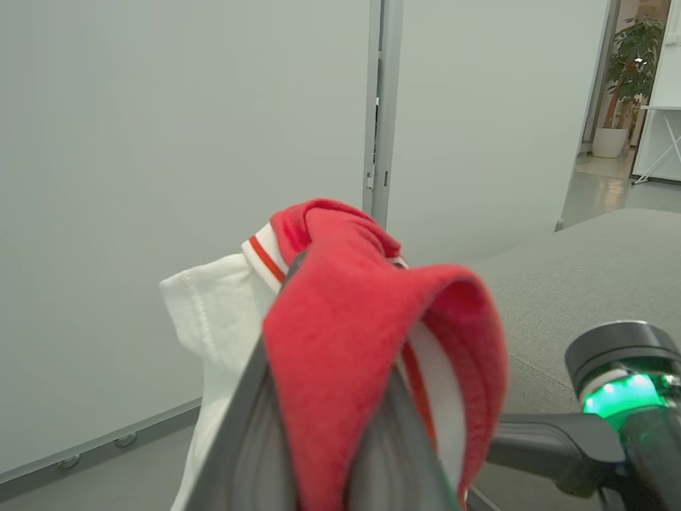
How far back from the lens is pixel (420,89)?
31.6 inches
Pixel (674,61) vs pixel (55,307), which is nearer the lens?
pixel (55,307)
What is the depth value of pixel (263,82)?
23.2 inches
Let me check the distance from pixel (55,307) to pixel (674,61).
174.3 inches
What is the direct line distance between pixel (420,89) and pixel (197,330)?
32.0 inches
